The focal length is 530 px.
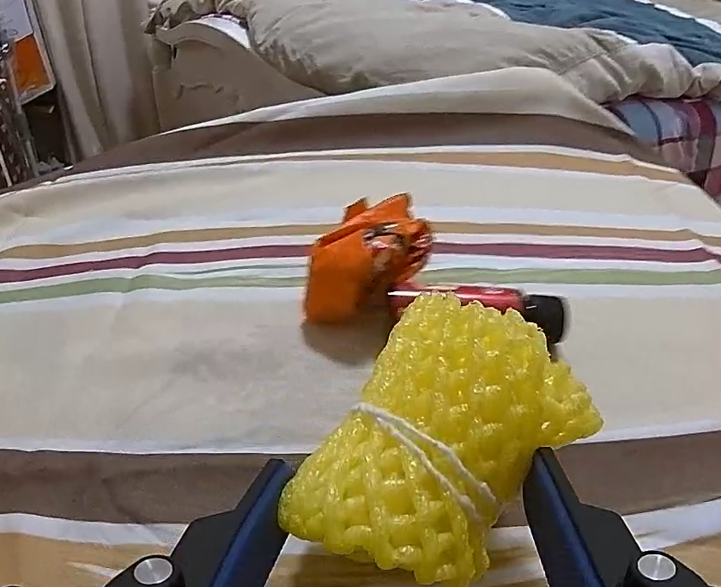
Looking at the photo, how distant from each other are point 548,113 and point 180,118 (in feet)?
4.524

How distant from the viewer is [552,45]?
468 mm

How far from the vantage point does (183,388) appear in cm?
19.4

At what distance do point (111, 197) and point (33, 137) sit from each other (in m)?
1.545

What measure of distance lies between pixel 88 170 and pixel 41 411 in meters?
0.236

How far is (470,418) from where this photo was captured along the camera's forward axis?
0.105 meters

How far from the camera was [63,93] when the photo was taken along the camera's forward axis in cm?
152.1

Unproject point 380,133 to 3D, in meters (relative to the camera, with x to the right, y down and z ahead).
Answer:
(0.013, -0.114, 0.363)

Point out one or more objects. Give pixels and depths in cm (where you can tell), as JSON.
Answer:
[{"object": "yellow foam net", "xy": [451, 430]}, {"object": "striped table", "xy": [57, 360], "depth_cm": 20.8}]

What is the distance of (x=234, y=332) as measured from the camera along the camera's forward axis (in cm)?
21.9

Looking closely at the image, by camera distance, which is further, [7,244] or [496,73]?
[496,73]

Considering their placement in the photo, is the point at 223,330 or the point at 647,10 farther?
the point at 647,10

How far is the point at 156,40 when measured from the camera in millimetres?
1459

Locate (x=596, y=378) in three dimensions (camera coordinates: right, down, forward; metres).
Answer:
(0.092, 0.033, 0.191)

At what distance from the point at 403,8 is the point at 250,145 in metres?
0.386

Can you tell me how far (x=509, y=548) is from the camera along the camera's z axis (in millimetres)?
139

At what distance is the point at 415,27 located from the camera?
534 mm

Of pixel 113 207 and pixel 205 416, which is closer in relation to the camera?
pixel 205 416
